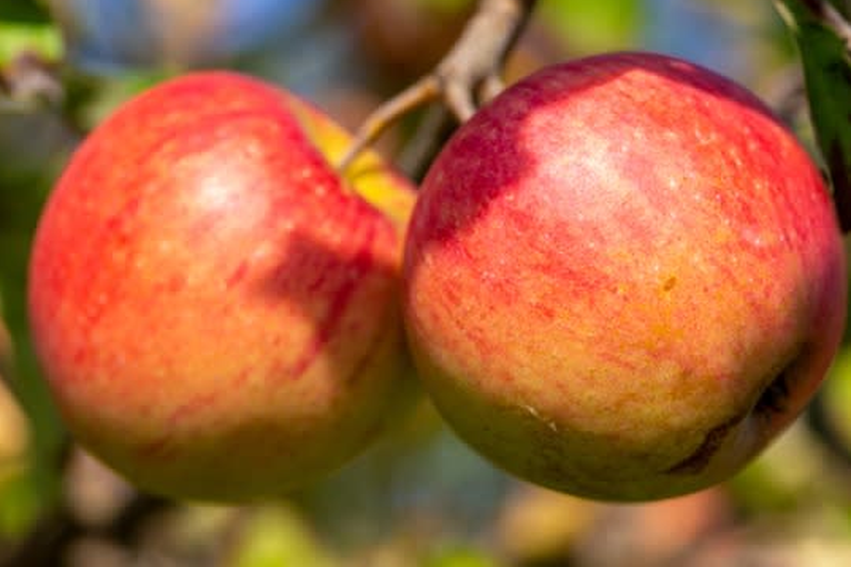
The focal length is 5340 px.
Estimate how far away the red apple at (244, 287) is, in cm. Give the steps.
Opposite edges: (220, 70), (220, 501)
Actual size ≈ 7.2 cm
Size in pixels = 501 - 70 = 431 px
Depth = focal length * actual size / size in pixels = 5340 * 7.2 / 431 = 89.2 cm
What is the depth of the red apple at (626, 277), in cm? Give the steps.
Opposite edges: (626, 53), (626, 502)
Actual size ≈ 7.2 cm
Size in pixels = 502 - 53 = 449 px
Depth = focal length * actual size / size in pixels = 5340 * 7.2 / 449 = 85.6 cm
